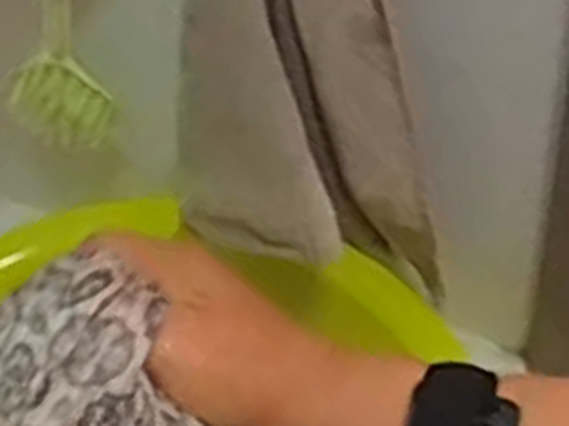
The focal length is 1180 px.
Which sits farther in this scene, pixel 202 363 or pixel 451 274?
pixel 451 274

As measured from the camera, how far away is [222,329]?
1.285ft

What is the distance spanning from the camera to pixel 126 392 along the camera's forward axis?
378 millimetres

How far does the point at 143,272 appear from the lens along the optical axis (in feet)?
1.326

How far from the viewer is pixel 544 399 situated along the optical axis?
393 mm

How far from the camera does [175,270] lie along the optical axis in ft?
1.321

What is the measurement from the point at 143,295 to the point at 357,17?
0.516 feet

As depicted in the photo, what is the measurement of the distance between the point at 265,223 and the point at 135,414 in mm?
169

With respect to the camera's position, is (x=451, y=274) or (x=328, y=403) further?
(x=451, y=274)

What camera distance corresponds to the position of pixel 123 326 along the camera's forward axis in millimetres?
378

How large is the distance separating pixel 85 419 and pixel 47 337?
1.14 inches

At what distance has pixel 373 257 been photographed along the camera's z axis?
61.0 centimetres

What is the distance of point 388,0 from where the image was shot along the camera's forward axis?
18.45 inches

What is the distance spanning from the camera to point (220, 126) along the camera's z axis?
51.7 cm

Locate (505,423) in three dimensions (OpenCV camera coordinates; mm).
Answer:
(71, 68, 388)

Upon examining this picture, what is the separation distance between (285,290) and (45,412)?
0.870 feet

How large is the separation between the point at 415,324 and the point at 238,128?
154 millimetres

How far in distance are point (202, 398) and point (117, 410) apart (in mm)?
30

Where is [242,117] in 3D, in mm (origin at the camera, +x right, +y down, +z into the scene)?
(-18, -40, 497)

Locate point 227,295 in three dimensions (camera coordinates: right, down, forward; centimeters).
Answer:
(-1.9, 2.8, 39.8)
